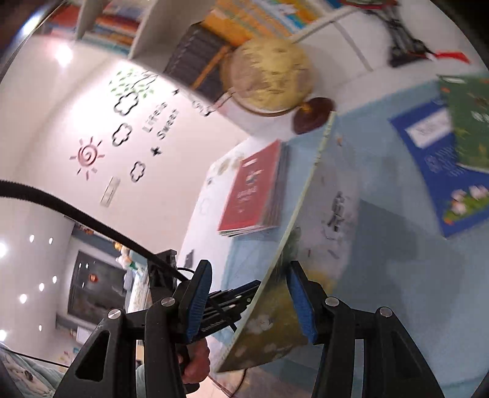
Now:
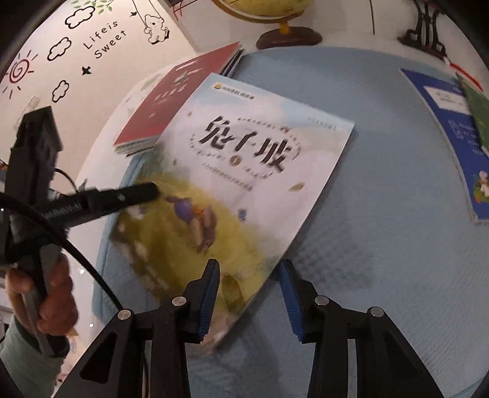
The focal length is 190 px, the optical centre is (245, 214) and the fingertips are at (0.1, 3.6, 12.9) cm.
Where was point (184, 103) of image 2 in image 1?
[263, 203]
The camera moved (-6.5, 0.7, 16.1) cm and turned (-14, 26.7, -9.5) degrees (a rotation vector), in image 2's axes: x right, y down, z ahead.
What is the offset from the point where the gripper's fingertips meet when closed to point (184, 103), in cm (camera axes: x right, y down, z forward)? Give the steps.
In image 1: (263, 203)
Lens distortion: too large to triangulate
Depth by eye ≈ 18.0 cm
Right of the camera ≈ -6.9 cm
Down from the camera ≈ -12.6 cm
From the fingertips = (right, down, depth) - fingertips = (-6.9, -12.6, 18.0) - (0.1, 3.6, 12.9) = (-7.0, -16.2, 5.1) cm
Between the fingers? no
